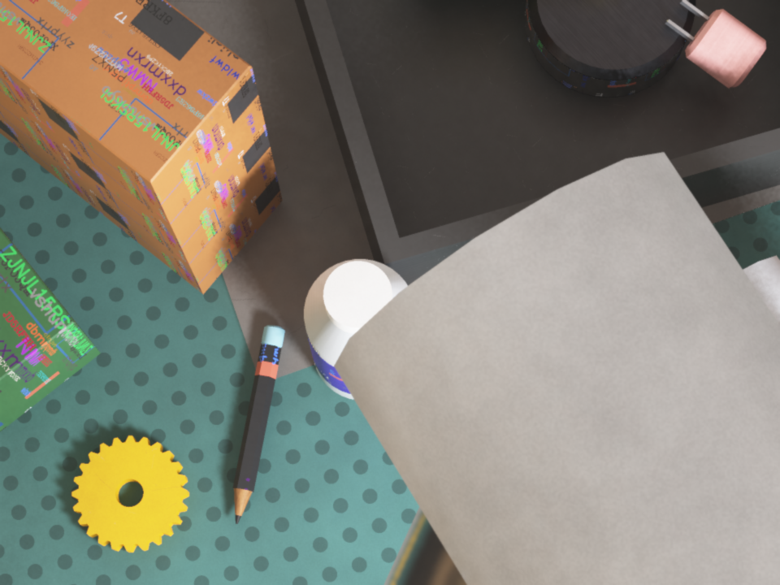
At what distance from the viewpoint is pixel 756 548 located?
406 millimetres

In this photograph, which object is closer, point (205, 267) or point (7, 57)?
point (7, 57)

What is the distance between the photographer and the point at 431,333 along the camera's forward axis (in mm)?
427

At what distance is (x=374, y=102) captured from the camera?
94.5 cm

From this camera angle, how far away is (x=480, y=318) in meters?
0.422

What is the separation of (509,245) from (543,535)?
0.220 ft

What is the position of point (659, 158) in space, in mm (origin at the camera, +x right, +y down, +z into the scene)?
(67, -33, 452)

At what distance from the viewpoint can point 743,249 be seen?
93.0 cm

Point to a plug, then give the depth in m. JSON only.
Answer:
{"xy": [722, 45], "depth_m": 0.902}

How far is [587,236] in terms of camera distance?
0.423m

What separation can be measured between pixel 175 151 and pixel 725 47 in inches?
12.25

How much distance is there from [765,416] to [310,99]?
0.559 m

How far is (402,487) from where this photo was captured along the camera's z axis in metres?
0.903

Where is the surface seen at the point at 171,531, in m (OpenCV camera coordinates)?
(-0.107, 0.117, 0.894)

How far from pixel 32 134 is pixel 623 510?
513 millimetres

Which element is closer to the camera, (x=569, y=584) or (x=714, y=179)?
(x=569, y=584)

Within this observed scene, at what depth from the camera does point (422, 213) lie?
0.931 metres
